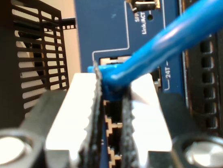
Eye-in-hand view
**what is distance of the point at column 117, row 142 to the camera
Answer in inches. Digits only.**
4.5

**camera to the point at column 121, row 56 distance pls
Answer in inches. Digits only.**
4.4

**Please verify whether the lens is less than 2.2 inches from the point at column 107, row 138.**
no

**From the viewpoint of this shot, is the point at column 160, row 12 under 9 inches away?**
yes

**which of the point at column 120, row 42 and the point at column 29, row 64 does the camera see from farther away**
point at column 29, row 64

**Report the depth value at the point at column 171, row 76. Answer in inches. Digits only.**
4.2

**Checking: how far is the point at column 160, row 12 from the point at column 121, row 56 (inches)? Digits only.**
1.0

